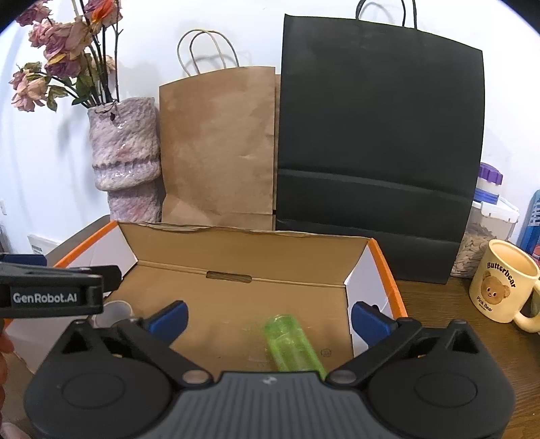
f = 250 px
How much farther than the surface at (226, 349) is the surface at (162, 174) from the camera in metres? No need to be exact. 0.21m.
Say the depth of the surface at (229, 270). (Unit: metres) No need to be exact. 0.31m.
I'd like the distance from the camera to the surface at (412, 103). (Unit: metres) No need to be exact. 0.21m.
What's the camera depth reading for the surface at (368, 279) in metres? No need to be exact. 0.23m.
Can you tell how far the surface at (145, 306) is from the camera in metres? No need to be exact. 0.26m.
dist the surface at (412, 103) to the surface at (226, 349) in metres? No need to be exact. 0.32m.
